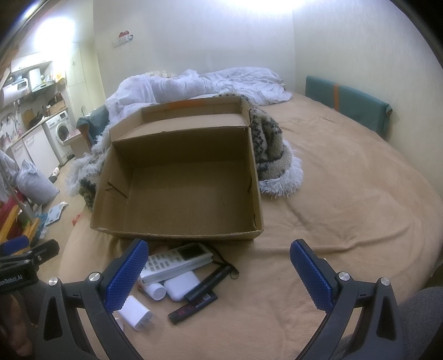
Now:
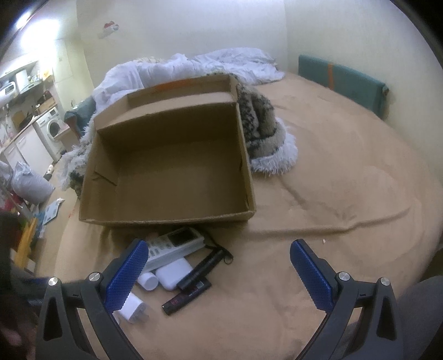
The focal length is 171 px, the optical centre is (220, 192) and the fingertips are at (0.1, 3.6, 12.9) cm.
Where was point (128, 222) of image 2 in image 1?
[139, 234]
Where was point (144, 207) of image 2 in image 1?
[155, 220]
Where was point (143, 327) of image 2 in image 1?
[148, 334]
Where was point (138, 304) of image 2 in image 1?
[145, 312]
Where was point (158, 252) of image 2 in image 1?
[168, 264]
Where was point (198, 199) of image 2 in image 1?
[207, 217]
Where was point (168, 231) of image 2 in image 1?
[178, 245]
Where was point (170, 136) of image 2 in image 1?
[182, 154]
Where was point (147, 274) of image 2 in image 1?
[156, 285]
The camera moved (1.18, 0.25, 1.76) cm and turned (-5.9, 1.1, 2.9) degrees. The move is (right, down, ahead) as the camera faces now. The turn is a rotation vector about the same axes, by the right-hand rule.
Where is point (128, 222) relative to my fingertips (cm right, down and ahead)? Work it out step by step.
In image 1: (139, 234)
Lens distortion: too large to triangulate
Depth ~ 20.9 cm
Right of the camera ~ -12.6 cm
Down from the camera ~ 4.2 cm
Offset = (right, down, depth) - fingertips = (-12.6, 4.2, 20.9) - (0.1, 3.6, 12.9) = (-12.7, 0.6, 8.0) cm
If I closed now, would that point be between the fingertips? no
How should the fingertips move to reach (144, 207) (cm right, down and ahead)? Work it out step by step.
In image 1: (155, 220)
Lens distortion: small
Corrected for the turn = (155, 220) rotated by (5.9, -1.1, -2.9) degrees = (153, 206)
Parallax in x = 153 - 144 = 9 px, too small to triangulate
Depth ~ 31.3 cm
Right of the camera ~ -15.0 cm
Down from the camera ~ 2.9 cm
Offset = (right, down, depth) - fingertips = (-15.0, 2.9, 31.3) - (0.1, 3.6, 12.9) = (-15.1, -0.7, 18.4) cm
If I closed now, would that point be between the fingertips? no
